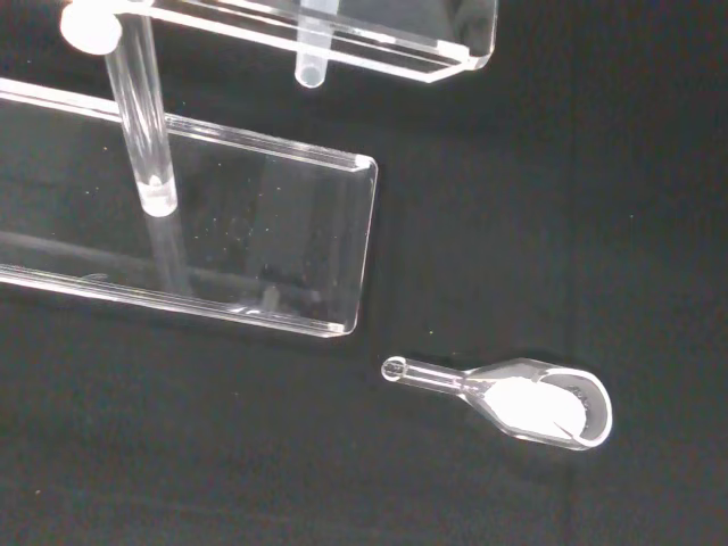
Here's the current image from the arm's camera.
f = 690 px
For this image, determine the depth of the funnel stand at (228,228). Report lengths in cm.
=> The funnel stand at (228,228) sits about 33.3 centimetres away.
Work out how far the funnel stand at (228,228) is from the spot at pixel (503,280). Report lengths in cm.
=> roughly 13.9 centimetres
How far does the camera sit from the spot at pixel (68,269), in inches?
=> Its depth is about 12.3 inches.
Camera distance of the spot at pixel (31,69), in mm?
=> Its depth is about 344 millimetres.
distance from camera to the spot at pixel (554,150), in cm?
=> Roughly 38.8 centimetres from the viewpoint.
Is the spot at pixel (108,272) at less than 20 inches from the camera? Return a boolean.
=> true
